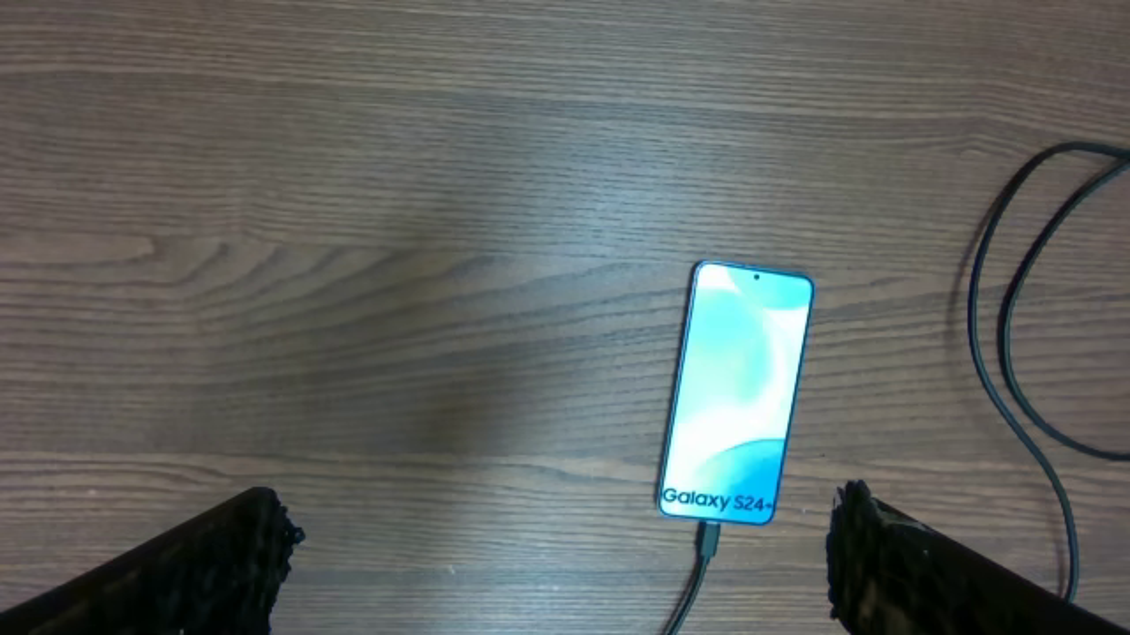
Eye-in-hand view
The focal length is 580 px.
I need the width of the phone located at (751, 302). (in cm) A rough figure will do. 8 cm
